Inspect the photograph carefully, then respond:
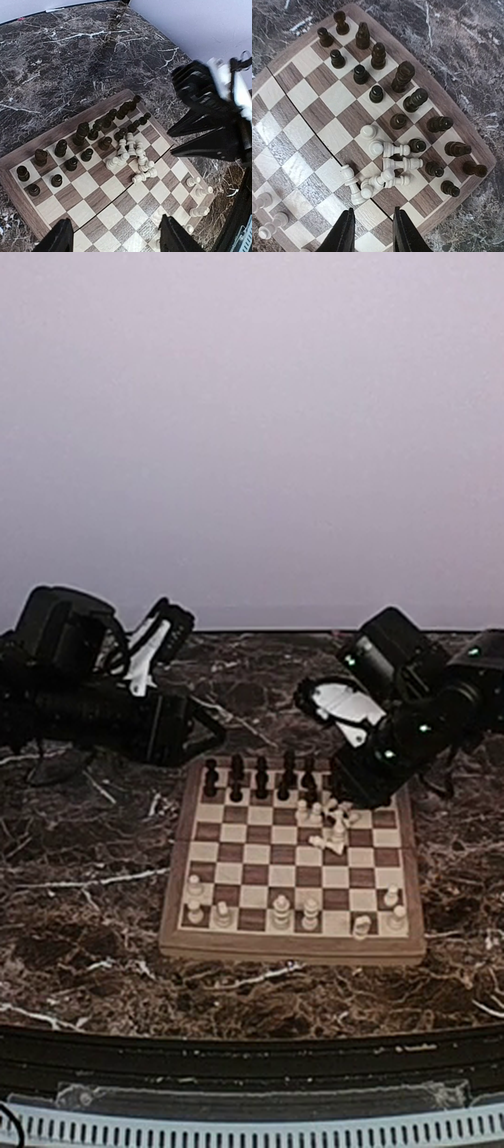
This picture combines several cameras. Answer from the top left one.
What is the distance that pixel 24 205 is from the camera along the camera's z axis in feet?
0.705

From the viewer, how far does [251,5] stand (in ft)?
1.442

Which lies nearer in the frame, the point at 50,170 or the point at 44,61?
the point at 50,170

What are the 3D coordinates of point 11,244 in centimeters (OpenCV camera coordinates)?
(-15.6, 16.8, 20.0)

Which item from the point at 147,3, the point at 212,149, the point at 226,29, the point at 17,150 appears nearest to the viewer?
the point at 212,149

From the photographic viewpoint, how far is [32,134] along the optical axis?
0.289 meters

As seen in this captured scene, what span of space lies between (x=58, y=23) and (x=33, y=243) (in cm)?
49.6

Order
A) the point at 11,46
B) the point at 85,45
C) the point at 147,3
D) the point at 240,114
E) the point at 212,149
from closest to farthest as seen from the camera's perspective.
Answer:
the point at 240,114
the point at 212,149
the point at 11,46
the point at 85,45
the point at 147,3

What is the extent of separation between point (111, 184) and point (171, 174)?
0.377ft

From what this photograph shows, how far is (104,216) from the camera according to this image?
0.252 m

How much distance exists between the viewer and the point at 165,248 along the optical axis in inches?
3.41

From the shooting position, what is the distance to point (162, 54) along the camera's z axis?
549 millimetres

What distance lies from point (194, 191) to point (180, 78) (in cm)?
27.2

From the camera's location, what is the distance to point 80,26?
46.6 cm

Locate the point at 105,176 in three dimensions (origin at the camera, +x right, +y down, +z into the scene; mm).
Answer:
(-29, 76, 283)

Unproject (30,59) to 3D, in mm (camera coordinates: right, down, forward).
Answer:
(-198, -141, 354)

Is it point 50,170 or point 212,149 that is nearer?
point 212,149

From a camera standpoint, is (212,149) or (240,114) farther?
(212,149)

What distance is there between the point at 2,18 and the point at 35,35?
4.87 inches

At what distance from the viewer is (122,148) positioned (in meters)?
0.302

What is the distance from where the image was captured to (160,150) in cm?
34.5

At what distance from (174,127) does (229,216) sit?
0.310 metres

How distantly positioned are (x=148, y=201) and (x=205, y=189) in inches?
4.67
